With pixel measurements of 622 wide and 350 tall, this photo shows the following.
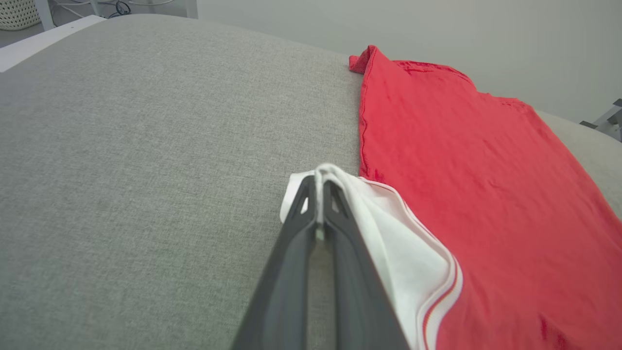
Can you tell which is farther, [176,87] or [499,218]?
[176,87]

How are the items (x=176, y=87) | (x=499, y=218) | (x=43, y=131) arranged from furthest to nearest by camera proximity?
1. (x=176, y=87)
2. (x=499, y=218)
3. (x=43, y=131)

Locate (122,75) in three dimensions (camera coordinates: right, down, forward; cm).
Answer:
(-19.1, -9.4, 23.6)

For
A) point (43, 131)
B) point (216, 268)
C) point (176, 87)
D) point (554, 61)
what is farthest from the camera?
point (554, 61)

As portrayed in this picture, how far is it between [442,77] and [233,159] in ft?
1.16

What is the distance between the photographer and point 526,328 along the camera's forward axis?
151mm

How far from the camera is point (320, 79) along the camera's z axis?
0.30 meters

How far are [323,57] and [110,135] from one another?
0.922 ft

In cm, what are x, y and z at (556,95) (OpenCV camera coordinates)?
(67.2, -19.7, 61.4)

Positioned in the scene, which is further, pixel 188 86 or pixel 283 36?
pixel 283 36

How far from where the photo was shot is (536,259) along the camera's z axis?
0.19 metres

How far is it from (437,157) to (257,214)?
19.3 cm

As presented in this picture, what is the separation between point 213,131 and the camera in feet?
0.68

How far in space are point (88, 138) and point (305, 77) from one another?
8.72 inches

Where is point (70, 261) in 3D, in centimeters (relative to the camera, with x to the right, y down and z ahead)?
(-14.0, 5.5, 13.1)

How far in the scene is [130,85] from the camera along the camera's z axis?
227 mm

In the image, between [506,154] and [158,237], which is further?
[506,154]

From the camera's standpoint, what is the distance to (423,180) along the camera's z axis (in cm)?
22.3

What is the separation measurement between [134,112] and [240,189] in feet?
0.41

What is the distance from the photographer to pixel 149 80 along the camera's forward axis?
23.7 cm

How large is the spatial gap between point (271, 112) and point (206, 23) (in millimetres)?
240

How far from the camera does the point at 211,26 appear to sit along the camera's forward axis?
0.35 m

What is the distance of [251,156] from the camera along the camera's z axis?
19.9 cm
